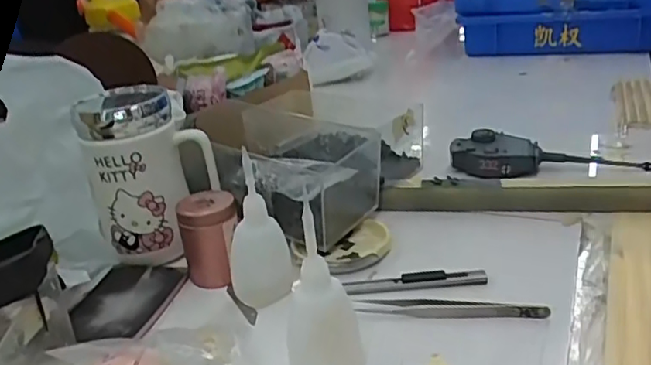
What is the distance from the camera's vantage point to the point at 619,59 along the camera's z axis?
103.1 centimetres

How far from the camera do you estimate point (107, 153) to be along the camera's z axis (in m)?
0.457

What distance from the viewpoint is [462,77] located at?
40.66 inches

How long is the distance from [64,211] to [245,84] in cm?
25.6

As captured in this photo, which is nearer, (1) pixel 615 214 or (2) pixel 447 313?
(2) pixel 447 313

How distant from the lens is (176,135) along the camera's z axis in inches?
19.33

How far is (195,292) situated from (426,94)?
718mm

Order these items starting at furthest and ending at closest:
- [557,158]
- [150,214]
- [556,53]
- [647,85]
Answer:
[556,53], [647,85], [557,158], [150,214]

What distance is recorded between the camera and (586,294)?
1.352 feet

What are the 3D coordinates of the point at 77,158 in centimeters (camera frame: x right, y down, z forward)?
(-20.8, -2.0, 50.1)

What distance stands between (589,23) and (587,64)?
0.230 feet

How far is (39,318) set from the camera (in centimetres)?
35.4

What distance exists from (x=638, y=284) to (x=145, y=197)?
1.202 ft

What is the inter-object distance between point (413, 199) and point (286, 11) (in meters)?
0.660

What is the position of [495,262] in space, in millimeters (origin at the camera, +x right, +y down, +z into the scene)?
(133, 63, 468)

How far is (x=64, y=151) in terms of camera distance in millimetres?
502

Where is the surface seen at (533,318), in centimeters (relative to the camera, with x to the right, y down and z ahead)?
(13.6, 9.0, 39.2)

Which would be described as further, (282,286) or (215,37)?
(215,37)

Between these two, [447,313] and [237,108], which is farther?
[237,108]

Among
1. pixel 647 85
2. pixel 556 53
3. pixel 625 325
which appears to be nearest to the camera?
pixel 625 325

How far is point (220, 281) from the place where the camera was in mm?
468

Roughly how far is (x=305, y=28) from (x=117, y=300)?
75.3cm

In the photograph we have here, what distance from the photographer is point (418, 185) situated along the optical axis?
53.8 cm
